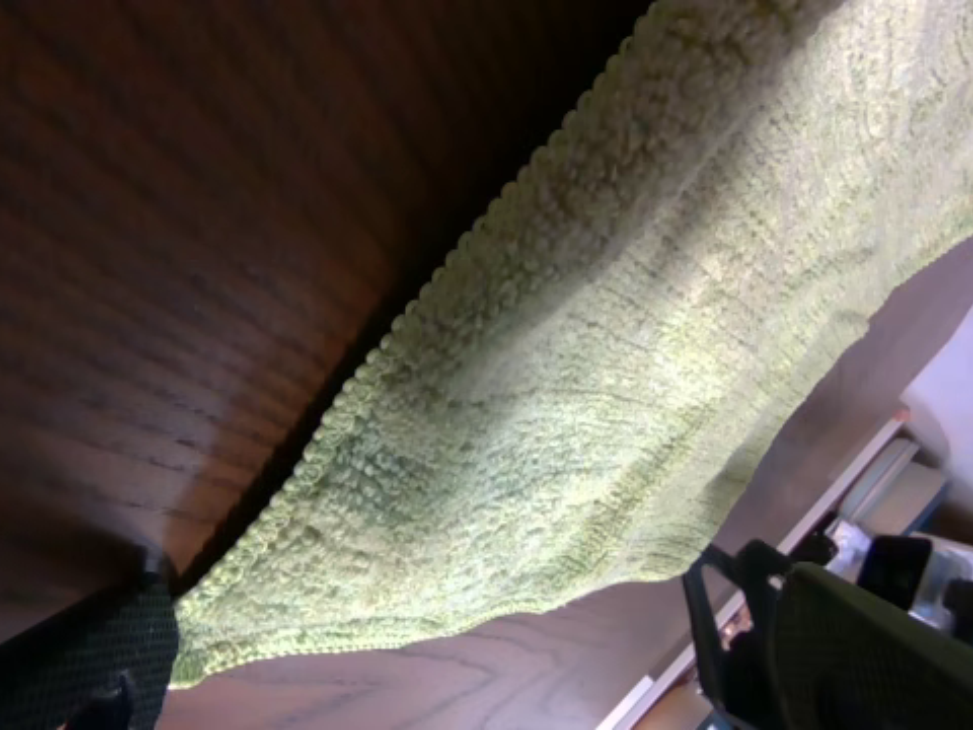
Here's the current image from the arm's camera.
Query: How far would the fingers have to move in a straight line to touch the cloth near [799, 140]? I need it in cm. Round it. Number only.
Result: 12
